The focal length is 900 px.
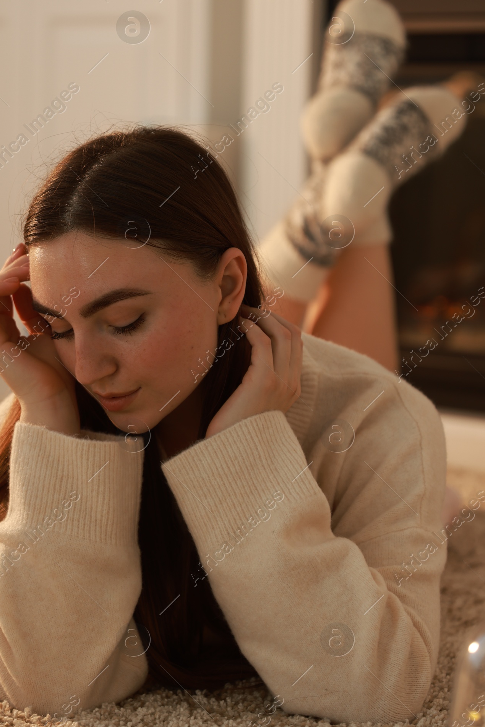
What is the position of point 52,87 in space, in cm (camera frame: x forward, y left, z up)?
(264, 56, 82)

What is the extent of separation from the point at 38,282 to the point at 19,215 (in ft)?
0.61

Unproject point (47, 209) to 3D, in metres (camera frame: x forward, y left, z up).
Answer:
(0.84, 0.18, 0.14)

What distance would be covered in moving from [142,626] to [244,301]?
36 cm

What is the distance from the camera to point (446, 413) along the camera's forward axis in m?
2.25

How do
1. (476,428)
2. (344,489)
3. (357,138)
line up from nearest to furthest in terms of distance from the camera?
1. (344,489)
2. (357,138)
3. (476,428)

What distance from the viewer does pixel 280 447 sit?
869 mm

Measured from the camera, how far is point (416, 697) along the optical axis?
2.82 feet

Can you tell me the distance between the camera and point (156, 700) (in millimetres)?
905

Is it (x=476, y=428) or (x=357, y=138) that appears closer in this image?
(x=357, y=138)

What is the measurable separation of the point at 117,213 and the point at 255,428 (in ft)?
0.79

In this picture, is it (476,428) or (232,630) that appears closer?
(232,630)

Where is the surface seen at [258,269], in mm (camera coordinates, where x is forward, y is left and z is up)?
(1010, -18, 106)

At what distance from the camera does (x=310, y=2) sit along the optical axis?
2240 millimetres

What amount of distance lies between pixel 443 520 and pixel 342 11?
3.83 feet

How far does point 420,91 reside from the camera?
1.68m

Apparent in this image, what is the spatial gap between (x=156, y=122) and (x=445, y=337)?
37.9 inches

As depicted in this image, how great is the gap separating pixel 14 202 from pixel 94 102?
1.27ft

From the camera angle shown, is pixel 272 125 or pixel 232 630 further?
pixel 272 125

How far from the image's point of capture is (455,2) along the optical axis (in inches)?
82.2

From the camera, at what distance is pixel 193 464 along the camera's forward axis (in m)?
0.85

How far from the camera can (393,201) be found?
233cm

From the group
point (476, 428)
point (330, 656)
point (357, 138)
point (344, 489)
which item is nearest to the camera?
point (330, 656)
